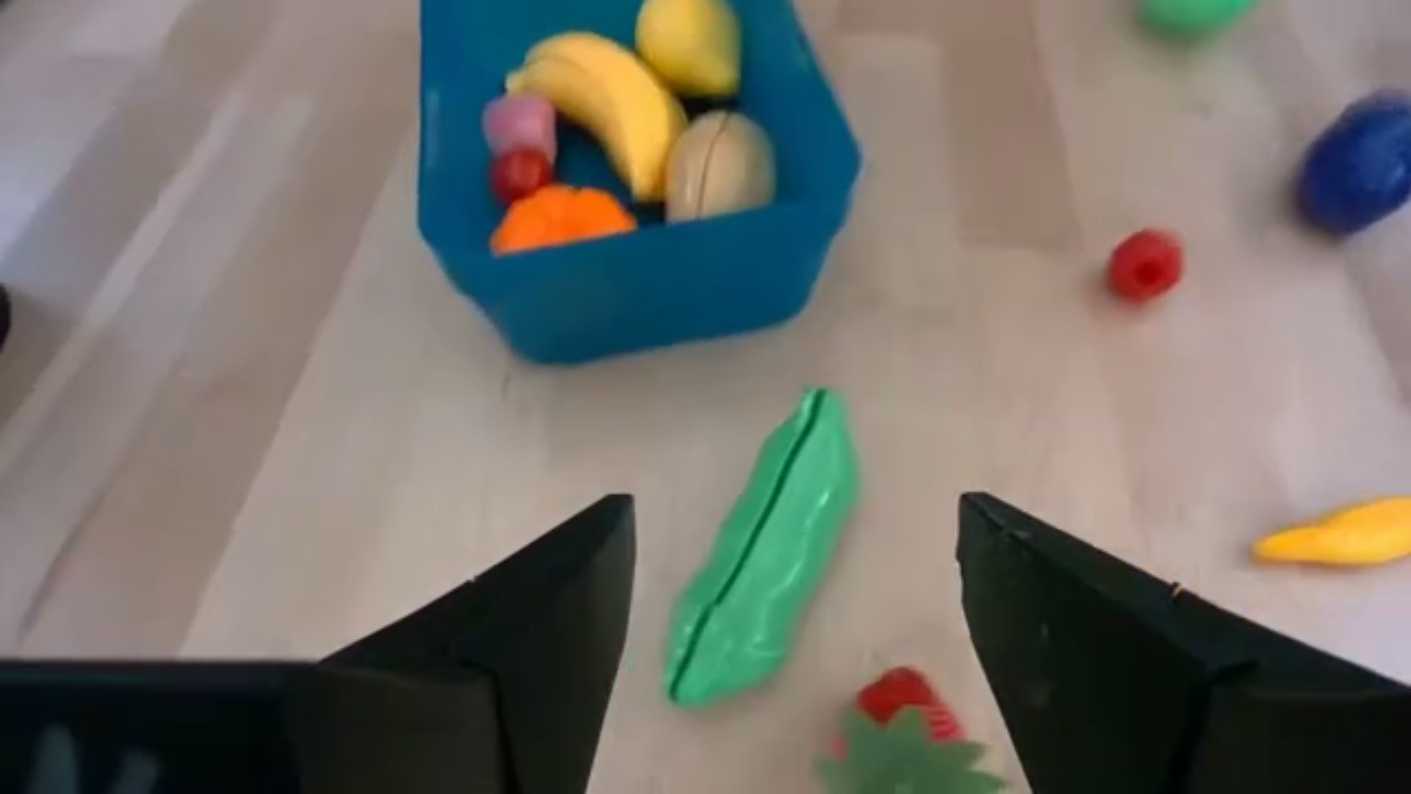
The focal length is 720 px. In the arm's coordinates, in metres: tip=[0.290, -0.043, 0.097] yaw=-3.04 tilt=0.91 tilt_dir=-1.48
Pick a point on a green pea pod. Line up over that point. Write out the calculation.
Green pea pod: at (763, 550)
Going straight down, the gripper lands at: (750, 653)
Gap right in the image ~ 0.004 m
Gap up in the image ~ 0.025 m
Image right, in the arm's axes = (cos(yaw), sin(yaw)) = (cos(-3.04), sin(-3.04)) = (-0.995, -0.101)
Image up, in the arm's axes = (-sin(yaw), cos(yaw)) = (0.101, -0.995)
Move = gap right * image right + gap up * image up = 0.004 * (-0.995, -0.101) + 0.025 * (0.101, -0.995) = (-0.001, -0.025) m
Goal = tip + move = (0.290, -0.043) + (-0.001, -0.025) = (0.289, -0.068) m
Distance to move = sqrt((-0.001)**2 + (-0.025)**2) = 0.025 m
Lined up to begin with (within 0.02 m)? 0.025 >= 0.02, so no
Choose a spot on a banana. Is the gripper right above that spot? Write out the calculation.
Banana: at (607, 100)
Going straight down, the gripper lands at: (750, 653)
Gap right in the image ~ -0.050 m
Gap up in the image ~ 0.198 m
Image right, in the arm's axes = (cos(yaw), sin(yaw)) = (cos(-3.04), sin(-3.04)) = (-0.995, -0.101)
Image up, in the arm's axes = (-sin(yaw), cos(yaw)) = (0.101, -0.995)
Move = gap right * image right + gap up * image up = -0.050 * (-0.995, -0.101) + 0.198 * (0.101, -0.995) = (0.070, -0.192) m
Goal = tip + move = (0.290, -0.043) + (0.070, -0.192) = (0.360, -0.235) m
Distance to move = sqrt(0.070**2 + (-0.192)**2) = 0.204 m
Lined up (within 0.02 m)? 0.204 >= 0.02, so no
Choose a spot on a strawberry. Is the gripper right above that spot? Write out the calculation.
Strawberry: at (905, 724)
Going straight down, the gripper lands at: (750, 653)
Gap right in the image ~ 0.034 m
Gap up in the image ~ -0.017 m
Image right, in the arm's axes = (cos(yaw), sin(yaw)) = (cos(-3.04), sin(-3.04)) = (-0.995, -0.101)
Image up, in the arm's axes = (-sin(yaw), cos(yaw)) = (0.101, -0.995)
Move = gap right * image right + gap up * image up = 0.034 * (-0.995, -0.101) + (-0.017) * (0.101, -0.995) = (-0.036, 0.013) m
Goal = tip + move = (0.290, -0.043) + (-0.036, 0.013) = (0.254, -0.030) m
Distance to move = sqrt((-0.036)**2 + 0.013**2) = 0.038 m
Lined up (within 0.02 m)? 0.038 >= 0.02, so no
